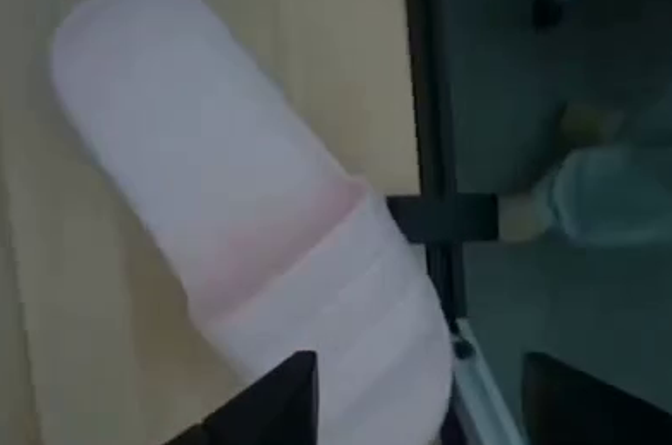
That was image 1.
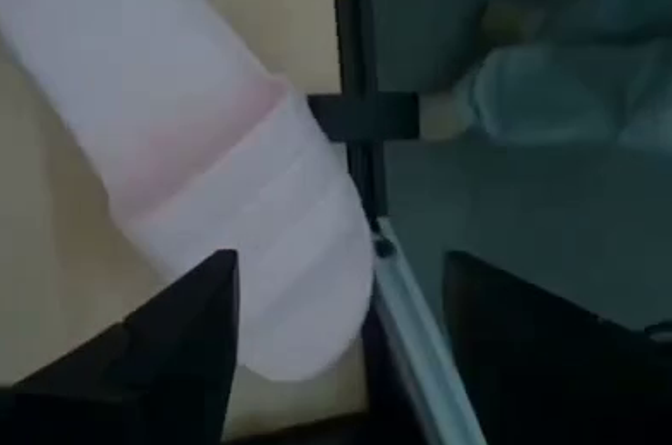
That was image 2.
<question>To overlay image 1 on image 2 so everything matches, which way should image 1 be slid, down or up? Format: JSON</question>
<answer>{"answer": "up"}</answer>
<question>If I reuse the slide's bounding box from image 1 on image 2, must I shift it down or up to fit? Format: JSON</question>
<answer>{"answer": "up"}</answer>
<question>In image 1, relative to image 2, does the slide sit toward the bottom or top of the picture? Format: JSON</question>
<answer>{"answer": "bottom"}</answer>
